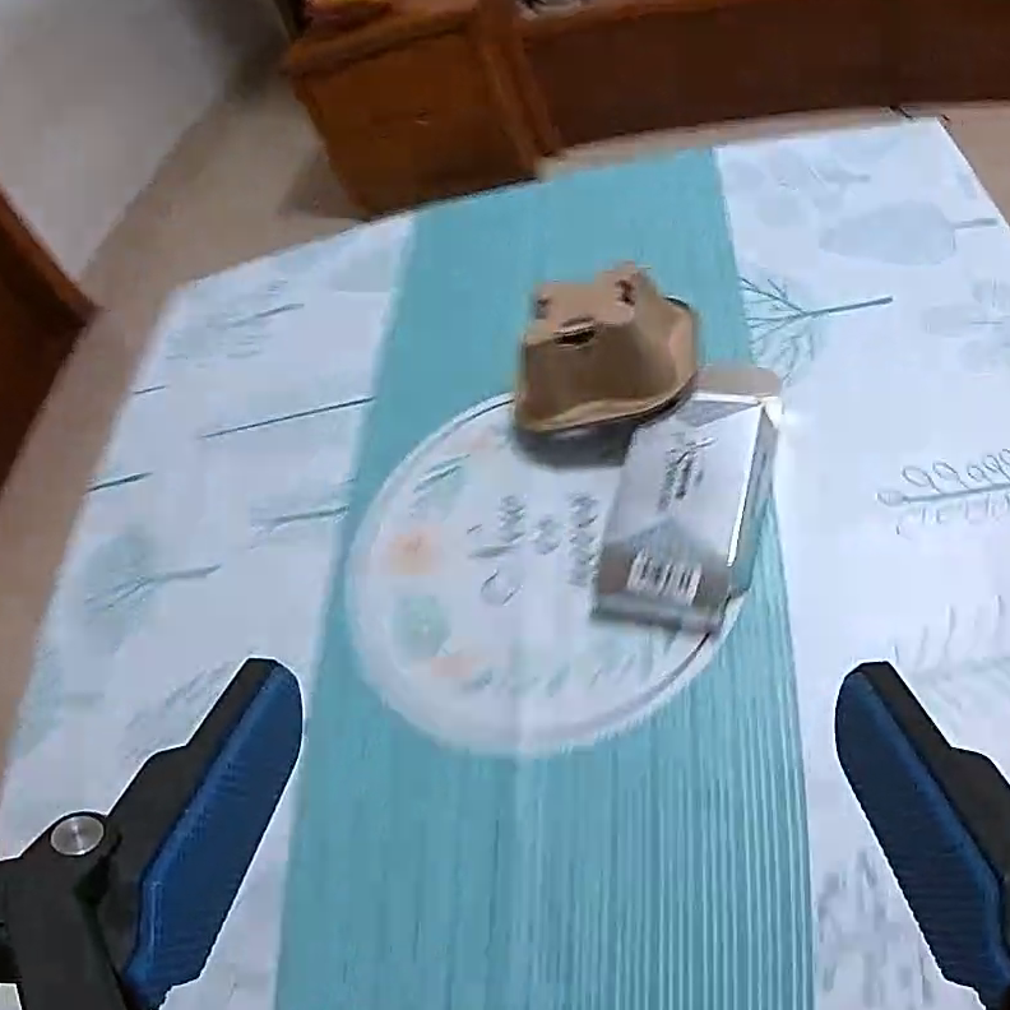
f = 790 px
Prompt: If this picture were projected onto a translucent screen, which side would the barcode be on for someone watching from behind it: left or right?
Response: left

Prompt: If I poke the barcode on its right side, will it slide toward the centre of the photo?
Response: yes

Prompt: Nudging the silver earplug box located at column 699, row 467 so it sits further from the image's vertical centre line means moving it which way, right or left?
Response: right

